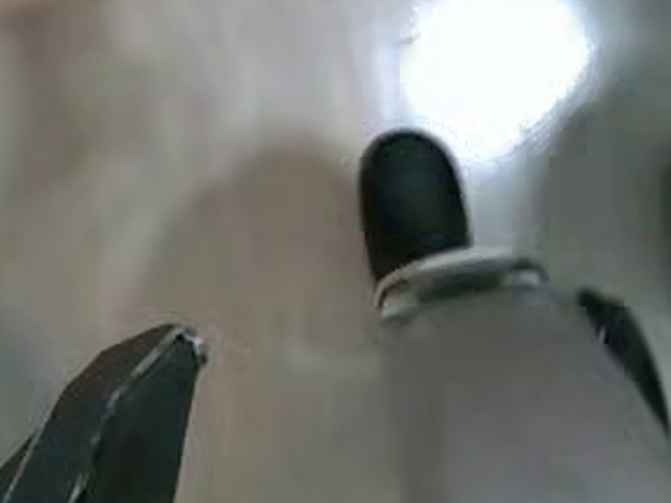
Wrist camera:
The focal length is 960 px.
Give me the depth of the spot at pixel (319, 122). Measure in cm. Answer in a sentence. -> The distance from the camera to the spot at pixel (319, 122) is 63.5 centimetres.
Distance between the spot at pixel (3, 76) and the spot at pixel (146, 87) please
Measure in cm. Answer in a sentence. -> The distance separating the spot at pixel (3, 76) and the spot at pixel (146, 87) is roughly 9.3 centimetres.
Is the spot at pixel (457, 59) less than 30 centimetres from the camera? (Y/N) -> N.
